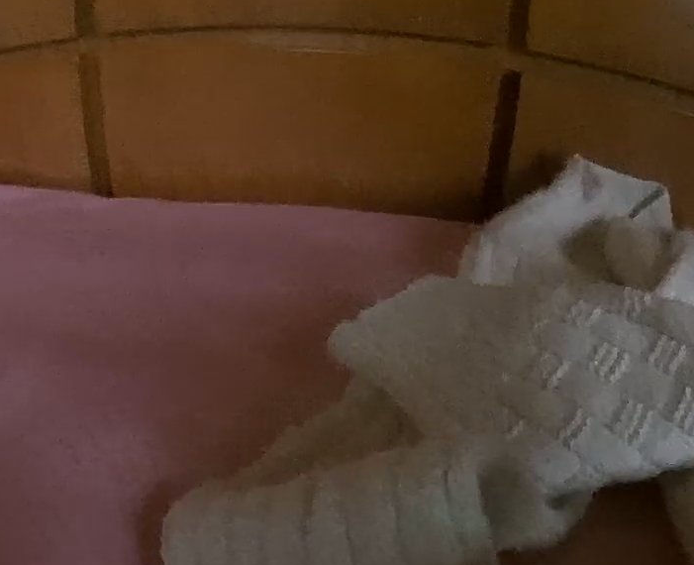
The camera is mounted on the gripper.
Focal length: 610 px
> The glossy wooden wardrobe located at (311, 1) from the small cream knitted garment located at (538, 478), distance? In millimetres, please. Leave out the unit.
430
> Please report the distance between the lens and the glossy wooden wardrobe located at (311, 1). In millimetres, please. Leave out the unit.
480
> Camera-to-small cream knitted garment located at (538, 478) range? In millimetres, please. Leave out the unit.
191
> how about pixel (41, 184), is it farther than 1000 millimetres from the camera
No.
